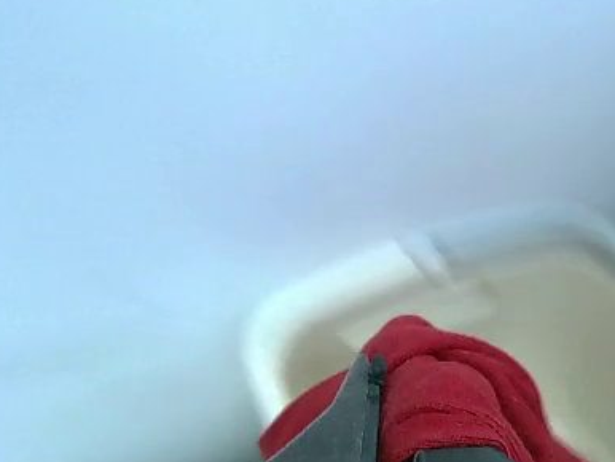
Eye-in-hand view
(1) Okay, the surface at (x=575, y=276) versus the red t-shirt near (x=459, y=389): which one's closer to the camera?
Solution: red t-shirt near (x=459, y=389)
